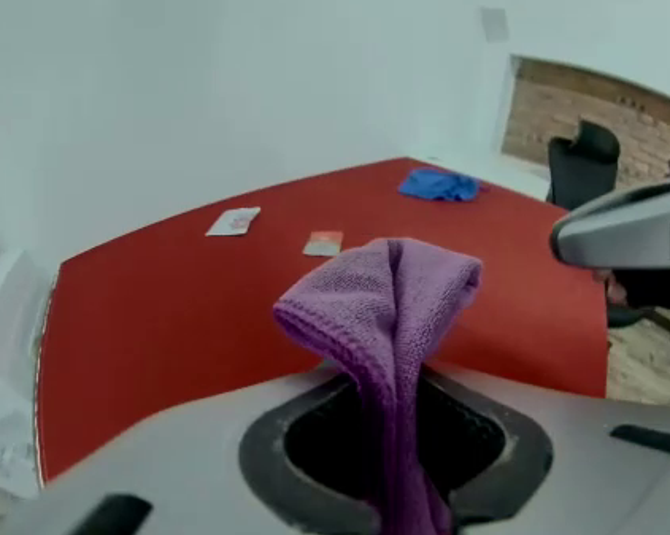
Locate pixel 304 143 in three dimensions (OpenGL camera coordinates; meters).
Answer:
(-0.100, 0.357, -0.655)

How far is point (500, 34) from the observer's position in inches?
33.96

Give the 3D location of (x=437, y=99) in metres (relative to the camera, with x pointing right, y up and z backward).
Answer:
(0.464, 0.816, -0.919)

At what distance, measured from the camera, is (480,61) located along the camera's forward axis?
98.4 cm

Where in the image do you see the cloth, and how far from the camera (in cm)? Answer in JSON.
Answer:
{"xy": [386, 299], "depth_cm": 10.1}

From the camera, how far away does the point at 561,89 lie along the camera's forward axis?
2.907 feet

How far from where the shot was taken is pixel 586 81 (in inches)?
28.83

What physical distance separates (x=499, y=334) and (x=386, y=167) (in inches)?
28.38

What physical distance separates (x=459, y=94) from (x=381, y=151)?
717 millimetres

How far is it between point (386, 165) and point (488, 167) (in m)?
0.555

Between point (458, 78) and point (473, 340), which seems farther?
point (458, 78)

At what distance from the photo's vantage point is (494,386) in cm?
6.8

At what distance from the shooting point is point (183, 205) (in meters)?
0.533

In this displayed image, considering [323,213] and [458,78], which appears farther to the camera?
[458,78]

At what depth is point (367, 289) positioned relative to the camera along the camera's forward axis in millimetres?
102

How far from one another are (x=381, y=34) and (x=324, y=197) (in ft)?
2.041

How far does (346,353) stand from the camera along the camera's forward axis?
0.271 ft

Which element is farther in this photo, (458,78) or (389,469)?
(458,78)
